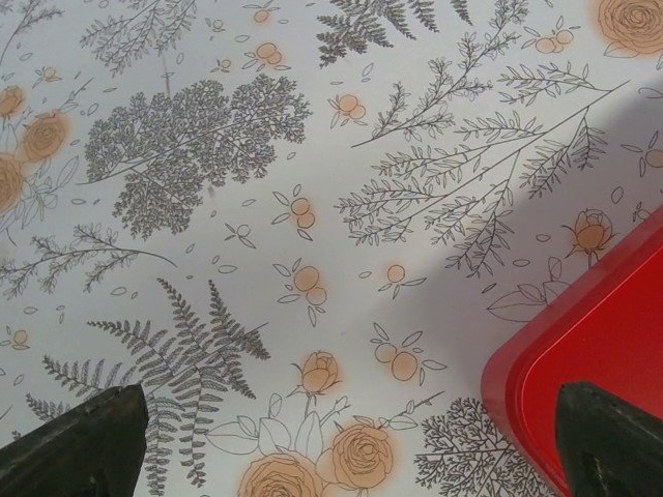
the depth at the spot at pixel 219,462?
(A) 204 mm (B) 109 mm
Answer:
(A) 204 mm
the depth at the spot at pixel 340,42?
(A) 482 mm (B) 246 mm
Answer:
(B) 246 mm
the depth at the spot at pixel 581,297?
(A) 96 mm (B) 236 mm (C) 150 mm (D) 61 mm
Answer:
(C) 150 mm
